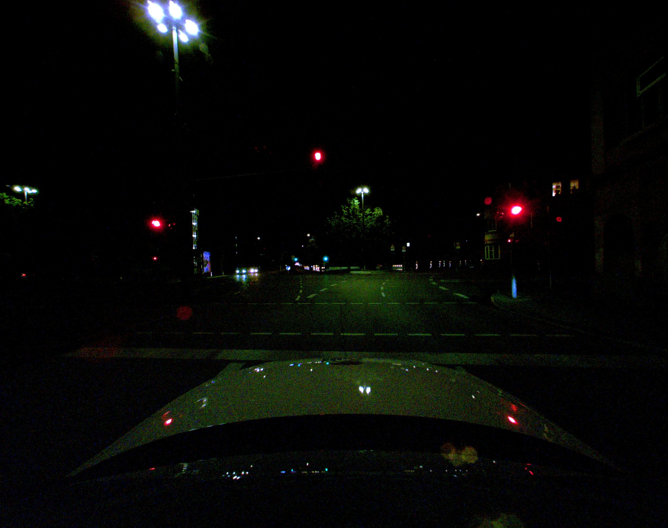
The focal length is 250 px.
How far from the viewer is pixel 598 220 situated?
825 cm

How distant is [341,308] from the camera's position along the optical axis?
8.60 meters

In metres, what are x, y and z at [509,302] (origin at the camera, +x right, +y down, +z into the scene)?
(5.94, 1.38, 8.68)

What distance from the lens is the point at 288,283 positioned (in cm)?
2013

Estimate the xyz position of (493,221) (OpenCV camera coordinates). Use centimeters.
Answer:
(1763, -467, 2846)

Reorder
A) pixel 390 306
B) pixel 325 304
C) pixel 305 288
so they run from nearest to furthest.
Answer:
pixel 390 306 → pixel 325 304 → pixel 305 288

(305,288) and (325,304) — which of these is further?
(305,288)

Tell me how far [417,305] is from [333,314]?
335 centimetres

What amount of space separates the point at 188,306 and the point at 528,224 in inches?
510

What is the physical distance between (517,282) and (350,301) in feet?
38.9

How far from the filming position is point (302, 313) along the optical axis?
7.68 meters

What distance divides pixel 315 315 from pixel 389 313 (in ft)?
7.24

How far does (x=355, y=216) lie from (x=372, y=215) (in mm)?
3684

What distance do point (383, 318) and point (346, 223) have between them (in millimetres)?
34499

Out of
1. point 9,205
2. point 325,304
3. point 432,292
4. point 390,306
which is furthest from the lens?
point 9,205

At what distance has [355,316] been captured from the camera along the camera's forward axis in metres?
7.20

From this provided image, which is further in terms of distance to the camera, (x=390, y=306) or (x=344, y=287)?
(x=344, y=287)

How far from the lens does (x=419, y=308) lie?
8.10 metres

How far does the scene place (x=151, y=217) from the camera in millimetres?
59250

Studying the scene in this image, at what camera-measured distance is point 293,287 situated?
56.8 ft

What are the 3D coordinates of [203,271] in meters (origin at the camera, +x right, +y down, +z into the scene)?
(-20.27, 1.32, 37.38)

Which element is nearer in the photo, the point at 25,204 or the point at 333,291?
the point at 333,291

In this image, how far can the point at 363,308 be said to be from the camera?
8508 millimetres
